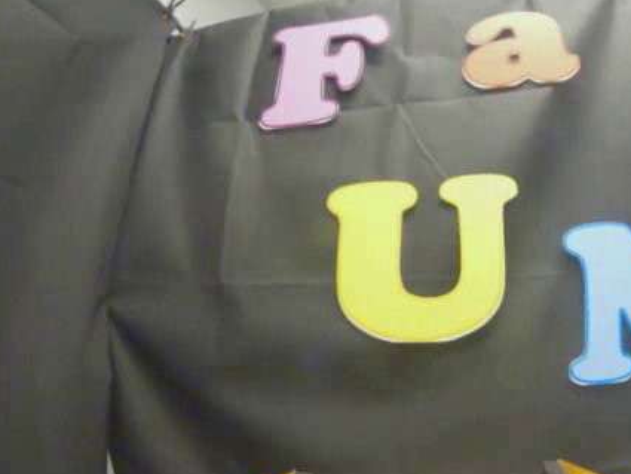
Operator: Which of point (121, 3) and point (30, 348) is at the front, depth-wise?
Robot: point (30, 348)
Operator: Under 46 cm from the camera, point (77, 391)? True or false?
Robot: false
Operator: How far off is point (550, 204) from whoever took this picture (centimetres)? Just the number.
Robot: 76.6
